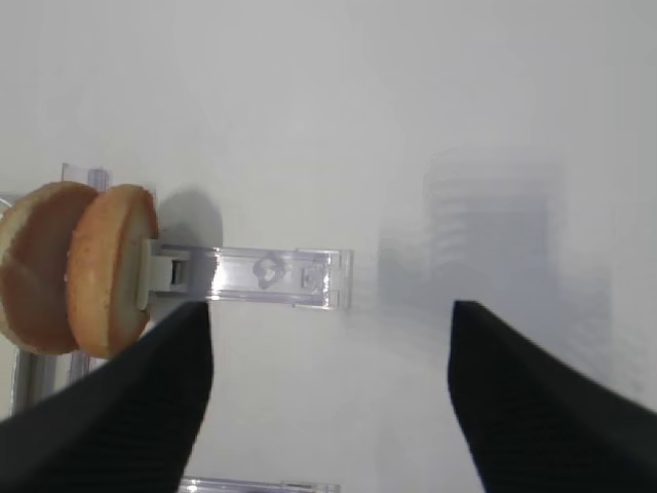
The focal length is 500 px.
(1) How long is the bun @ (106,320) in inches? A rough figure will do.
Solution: About 3in.
